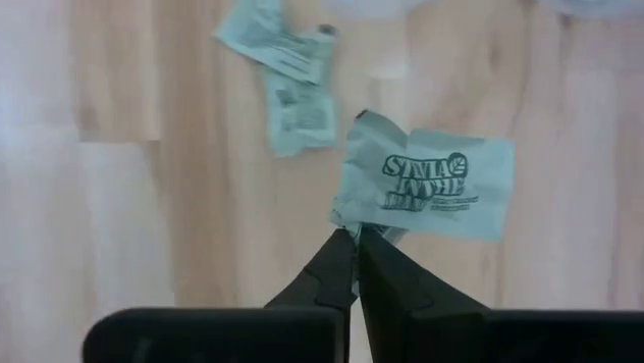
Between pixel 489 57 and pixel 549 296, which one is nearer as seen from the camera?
pixel 489 57

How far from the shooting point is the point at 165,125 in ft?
0.597

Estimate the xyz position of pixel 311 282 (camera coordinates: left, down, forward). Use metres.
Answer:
(0.002, 0.021, 0.069)

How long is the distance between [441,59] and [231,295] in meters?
0.176

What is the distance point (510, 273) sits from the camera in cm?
19.4

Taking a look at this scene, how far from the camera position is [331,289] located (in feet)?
0.216

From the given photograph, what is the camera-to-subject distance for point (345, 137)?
175mm

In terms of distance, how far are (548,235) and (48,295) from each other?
297 millimetres

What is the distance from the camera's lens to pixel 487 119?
0.577 feet

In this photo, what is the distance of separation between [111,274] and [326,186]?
0.137 metres

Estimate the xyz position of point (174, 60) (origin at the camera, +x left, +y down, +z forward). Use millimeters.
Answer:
(78, -64, 175)

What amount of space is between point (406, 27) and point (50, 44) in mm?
189

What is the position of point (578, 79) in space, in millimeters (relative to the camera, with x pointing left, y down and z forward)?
(-135, -54, 174)

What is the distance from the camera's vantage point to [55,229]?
0.189 m

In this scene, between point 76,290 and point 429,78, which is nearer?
point 429,78

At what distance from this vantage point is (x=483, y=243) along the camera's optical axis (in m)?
0.192

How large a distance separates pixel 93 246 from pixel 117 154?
0.056 m

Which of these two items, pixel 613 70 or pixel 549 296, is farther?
pixel 549 296

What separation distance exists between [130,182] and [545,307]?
0.832 ft

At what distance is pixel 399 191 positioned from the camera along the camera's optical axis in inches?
4.55

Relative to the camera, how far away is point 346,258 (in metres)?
0.082
